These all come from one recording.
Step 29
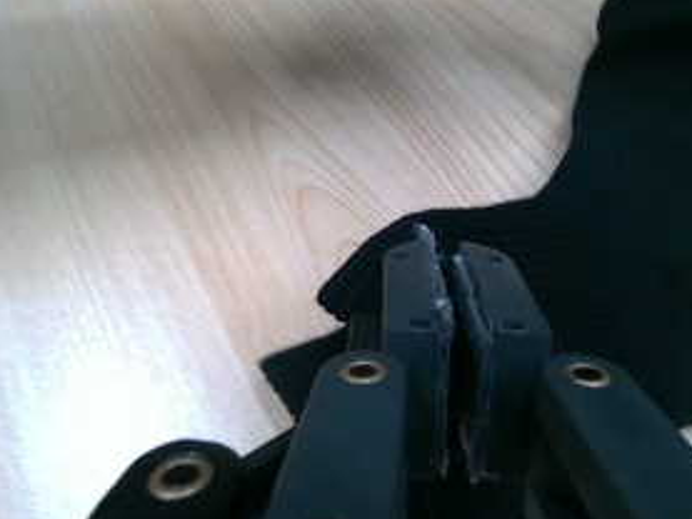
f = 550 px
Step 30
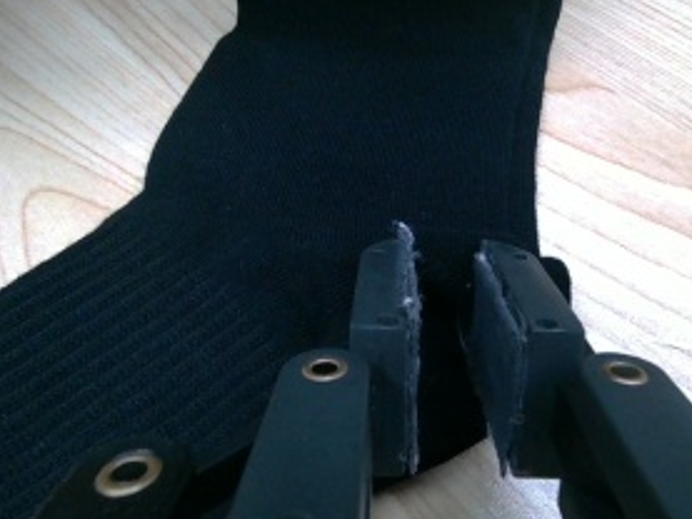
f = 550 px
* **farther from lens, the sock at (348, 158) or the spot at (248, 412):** sock at (348, 158)
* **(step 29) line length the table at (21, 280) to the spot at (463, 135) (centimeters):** 16
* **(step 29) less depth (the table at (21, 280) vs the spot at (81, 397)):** spot at (81, 397)
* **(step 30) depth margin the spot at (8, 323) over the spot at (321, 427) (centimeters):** 4
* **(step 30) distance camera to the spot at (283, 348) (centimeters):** 10
